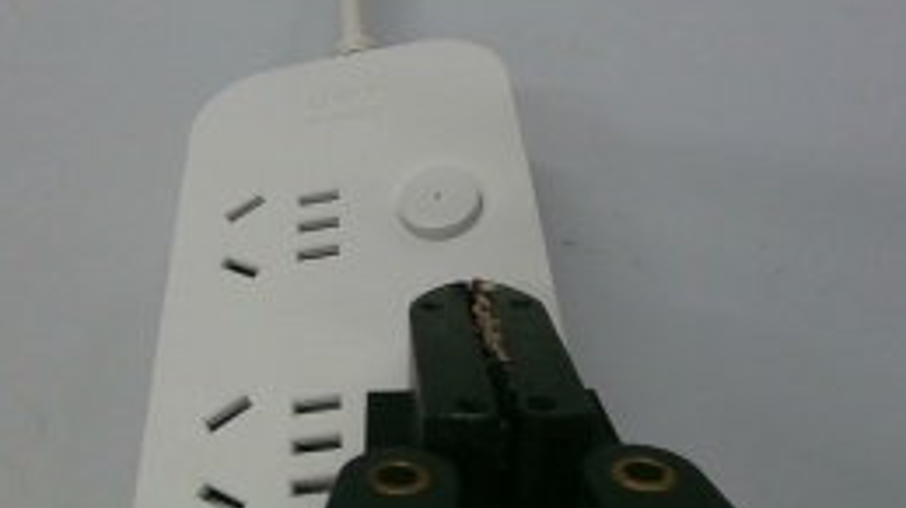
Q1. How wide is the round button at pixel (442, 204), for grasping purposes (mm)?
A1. 14

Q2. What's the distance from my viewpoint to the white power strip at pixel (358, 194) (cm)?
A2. 14.0

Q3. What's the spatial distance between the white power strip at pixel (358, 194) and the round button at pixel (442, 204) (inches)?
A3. 0.7

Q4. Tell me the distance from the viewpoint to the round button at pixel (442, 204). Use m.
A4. 0.132

